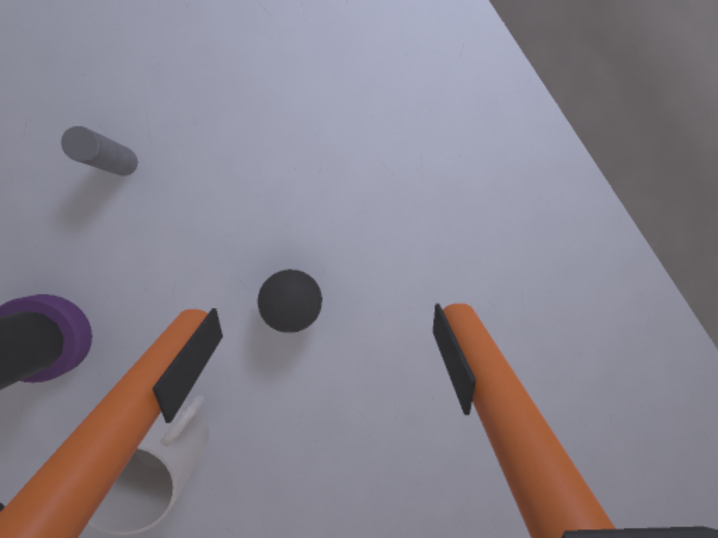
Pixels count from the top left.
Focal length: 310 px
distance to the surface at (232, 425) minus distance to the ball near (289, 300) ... 2.8 inches
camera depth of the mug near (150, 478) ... 13.5 inches
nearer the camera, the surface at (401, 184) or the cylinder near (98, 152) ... The cylinder near (98, 152)
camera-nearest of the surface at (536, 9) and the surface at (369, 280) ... The surface at (369, 280)
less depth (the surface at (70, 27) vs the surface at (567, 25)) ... The surface at (70, 27)
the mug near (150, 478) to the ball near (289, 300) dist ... 10.3 inches
